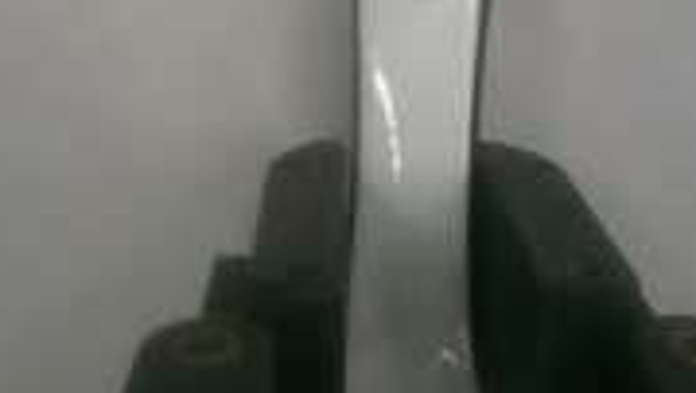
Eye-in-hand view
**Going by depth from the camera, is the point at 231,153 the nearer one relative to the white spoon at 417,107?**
No

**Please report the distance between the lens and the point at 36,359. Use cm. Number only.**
11.4

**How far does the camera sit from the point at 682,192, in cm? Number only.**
12.0

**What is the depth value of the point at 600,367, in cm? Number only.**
6.7

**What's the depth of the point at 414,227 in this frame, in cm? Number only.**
8.7

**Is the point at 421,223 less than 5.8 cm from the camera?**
No

